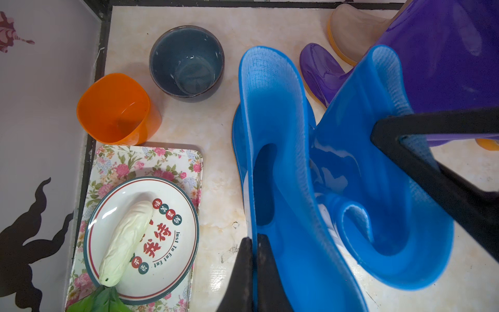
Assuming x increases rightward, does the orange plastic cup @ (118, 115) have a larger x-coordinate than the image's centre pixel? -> No.
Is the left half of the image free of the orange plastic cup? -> No.
